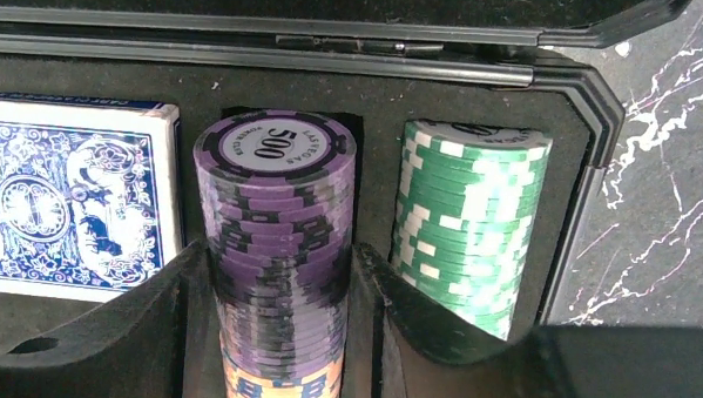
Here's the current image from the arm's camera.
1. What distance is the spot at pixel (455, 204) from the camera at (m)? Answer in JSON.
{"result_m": 0.135}
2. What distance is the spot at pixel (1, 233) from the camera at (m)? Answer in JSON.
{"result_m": 0.148}
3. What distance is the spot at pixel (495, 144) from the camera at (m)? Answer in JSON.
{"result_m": 0.131}
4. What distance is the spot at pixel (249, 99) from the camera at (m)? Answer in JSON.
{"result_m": 0.138}
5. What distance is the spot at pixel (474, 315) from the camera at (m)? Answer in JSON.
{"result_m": 0.149}
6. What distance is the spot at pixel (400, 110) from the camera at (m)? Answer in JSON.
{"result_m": 0.140}
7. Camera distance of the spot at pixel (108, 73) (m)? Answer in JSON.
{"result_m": 0.134}
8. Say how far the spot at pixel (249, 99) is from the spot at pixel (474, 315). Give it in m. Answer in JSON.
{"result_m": 0.088}
